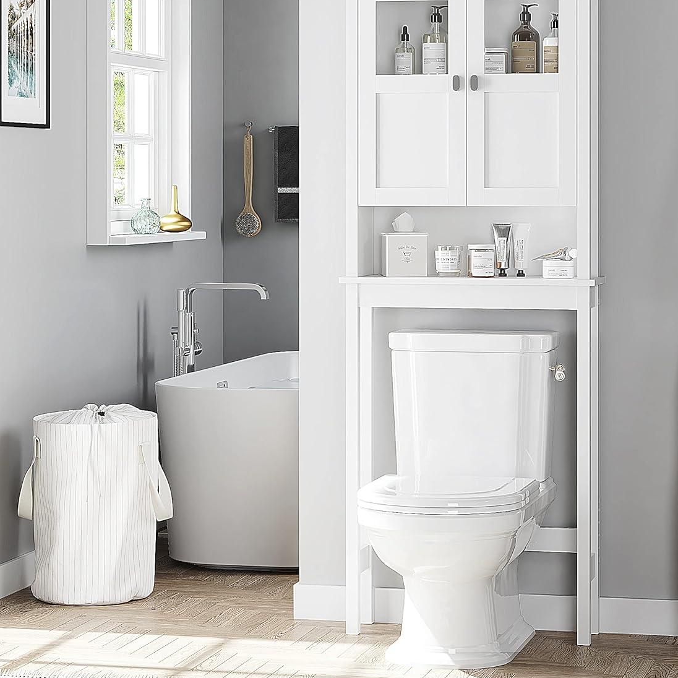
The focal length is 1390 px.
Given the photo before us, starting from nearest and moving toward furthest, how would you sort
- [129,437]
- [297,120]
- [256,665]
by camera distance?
[256,665] < [129,437] < [297,120]

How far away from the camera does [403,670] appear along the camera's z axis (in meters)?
3.52

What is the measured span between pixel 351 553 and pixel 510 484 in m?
0.52

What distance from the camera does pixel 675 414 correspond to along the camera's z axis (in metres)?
3.85

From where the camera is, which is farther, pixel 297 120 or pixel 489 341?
pixel 297 120

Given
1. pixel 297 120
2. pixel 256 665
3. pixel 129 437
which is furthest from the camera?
pixel 297 120

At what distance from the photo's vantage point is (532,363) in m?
3.74

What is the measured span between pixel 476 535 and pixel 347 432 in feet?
1.90

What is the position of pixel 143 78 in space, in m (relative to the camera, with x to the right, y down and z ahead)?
(-0.75, -1.00, 5.31)

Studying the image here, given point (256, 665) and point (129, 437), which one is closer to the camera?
point (256, 665)

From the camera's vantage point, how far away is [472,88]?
145 inches

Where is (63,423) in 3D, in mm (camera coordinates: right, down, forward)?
(-834, 255, 4238)

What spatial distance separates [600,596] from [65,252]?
207cm

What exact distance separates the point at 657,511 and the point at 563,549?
0.93ft

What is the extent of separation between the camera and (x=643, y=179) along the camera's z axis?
3813 millimetres

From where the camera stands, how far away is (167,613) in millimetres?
4118

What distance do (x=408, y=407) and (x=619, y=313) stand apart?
0.64m

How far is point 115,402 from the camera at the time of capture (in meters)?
5.03

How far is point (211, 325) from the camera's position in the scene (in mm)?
5773

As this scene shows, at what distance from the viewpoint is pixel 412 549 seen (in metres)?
3.46

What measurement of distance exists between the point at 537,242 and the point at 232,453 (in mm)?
1311

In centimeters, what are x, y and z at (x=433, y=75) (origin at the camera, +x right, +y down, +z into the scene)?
(26, -71, 373)
